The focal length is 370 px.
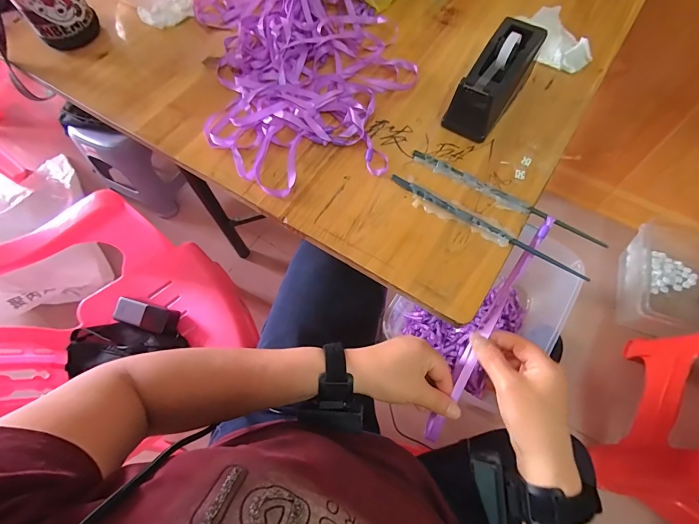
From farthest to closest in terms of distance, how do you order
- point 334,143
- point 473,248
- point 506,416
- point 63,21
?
point 63,21
point 334,143
point 473,248
point 506,416

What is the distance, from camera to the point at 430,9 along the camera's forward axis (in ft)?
1.93

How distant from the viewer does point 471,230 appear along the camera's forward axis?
41.1 centimetres

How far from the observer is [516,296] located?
110.3 cm

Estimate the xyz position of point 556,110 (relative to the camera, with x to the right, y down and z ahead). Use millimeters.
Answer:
(273, -200, 483)

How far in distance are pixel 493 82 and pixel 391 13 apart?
0.26 metres

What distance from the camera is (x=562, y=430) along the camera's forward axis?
13.22 inches

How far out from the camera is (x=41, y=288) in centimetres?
111.9

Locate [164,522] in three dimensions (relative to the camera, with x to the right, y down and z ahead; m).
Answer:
(-0.097, 0.136, 0.191)

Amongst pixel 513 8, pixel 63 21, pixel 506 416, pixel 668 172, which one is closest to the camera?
pixel 506 416

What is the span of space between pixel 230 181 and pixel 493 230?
319mm

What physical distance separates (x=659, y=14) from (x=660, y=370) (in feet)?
2.62

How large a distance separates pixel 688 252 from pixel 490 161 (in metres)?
1.07

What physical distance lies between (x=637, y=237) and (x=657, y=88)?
42.1 cm

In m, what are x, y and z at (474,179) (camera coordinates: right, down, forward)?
(0.149, -0.098, 0.436)

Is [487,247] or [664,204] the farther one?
[664,204]

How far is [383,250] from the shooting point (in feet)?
1.33

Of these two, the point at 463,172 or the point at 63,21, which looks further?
the point at 63,21

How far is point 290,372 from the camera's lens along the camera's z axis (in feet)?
1.20

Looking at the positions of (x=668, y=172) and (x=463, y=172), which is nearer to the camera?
(x=463, y=172)

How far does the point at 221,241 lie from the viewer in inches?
52.03

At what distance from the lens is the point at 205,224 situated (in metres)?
1.33

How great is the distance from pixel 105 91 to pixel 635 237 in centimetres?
135.4
